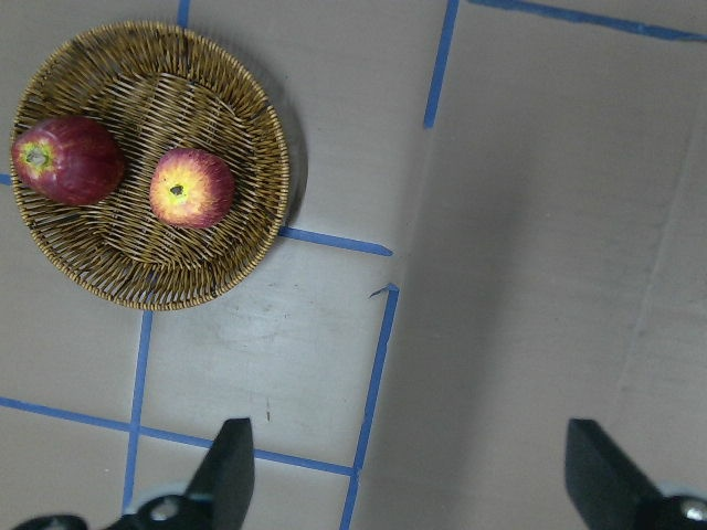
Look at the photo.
the apple width across: 6.7 cm
camera depth of the basket: 45.6 cm
